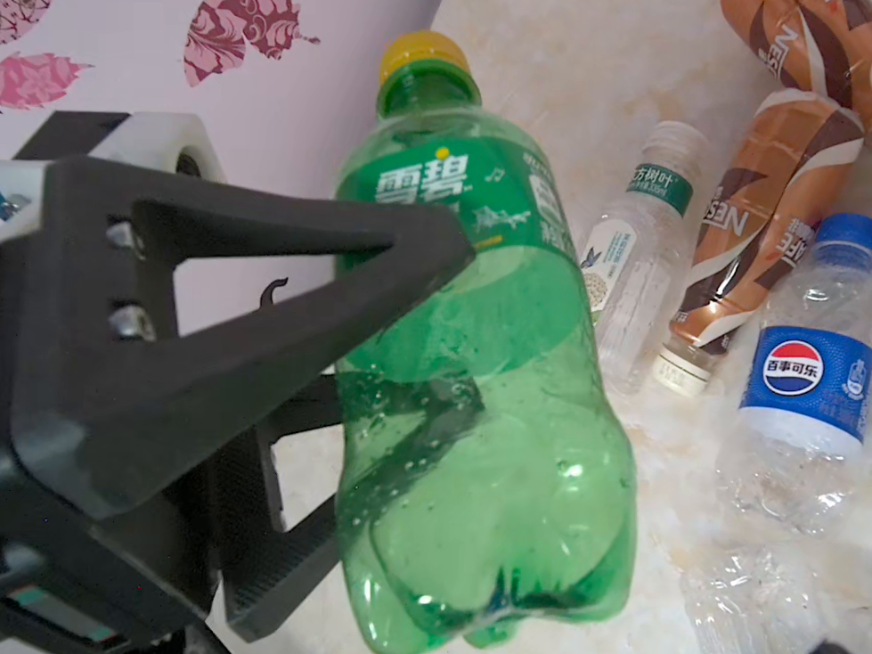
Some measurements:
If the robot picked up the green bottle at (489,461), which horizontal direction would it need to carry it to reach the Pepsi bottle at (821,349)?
Right
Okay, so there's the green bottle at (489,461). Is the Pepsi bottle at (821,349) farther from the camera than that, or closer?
Farther
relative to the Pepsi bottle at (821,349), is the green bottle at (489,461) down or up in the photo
Down
